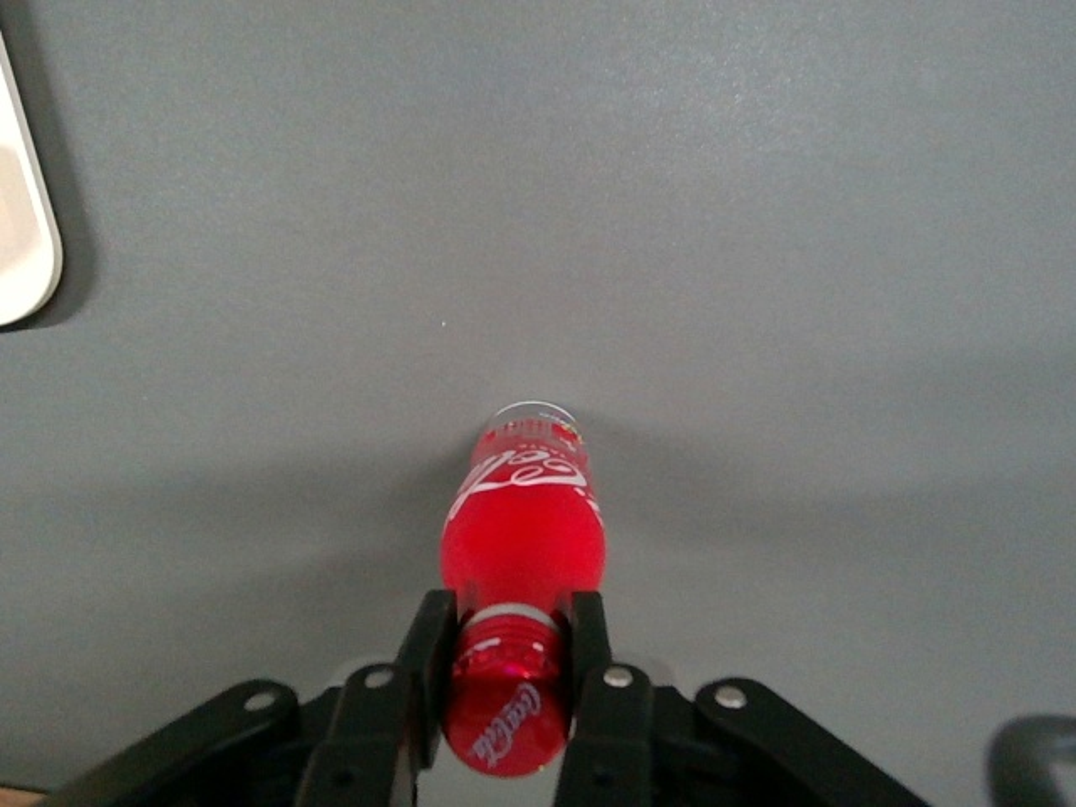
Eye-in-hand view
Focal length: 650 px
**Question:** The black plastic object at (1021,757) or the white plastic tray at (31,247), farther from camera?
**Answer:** The black plastic object

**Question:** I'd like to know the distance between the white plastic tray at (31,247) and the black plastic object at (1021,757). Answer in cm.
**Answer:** 54.7 centimetres

